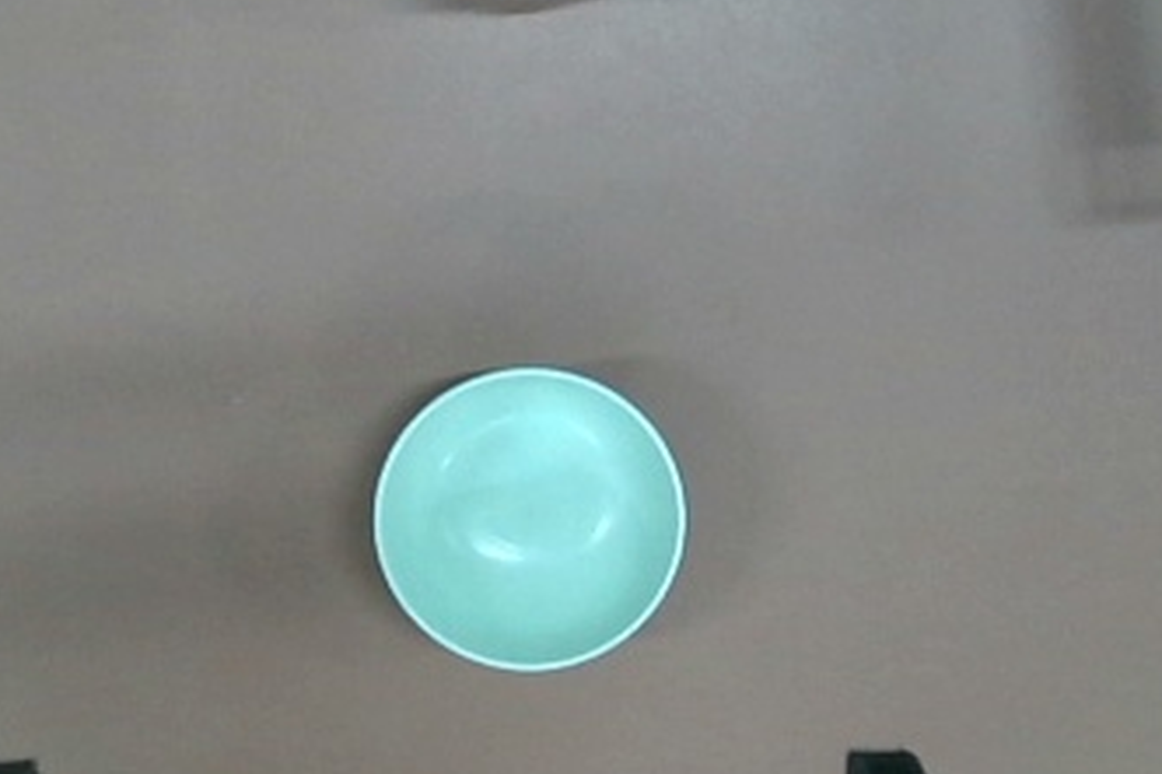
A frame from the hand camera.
> Camera-to-green bowl at [533, 492] range? Round it. Say it as you would aloud.
Twenty-five inches.
> The green bowl at [533, 492] — how wide is it in reality? Round it. Say it as you would aloud.
Five inches.
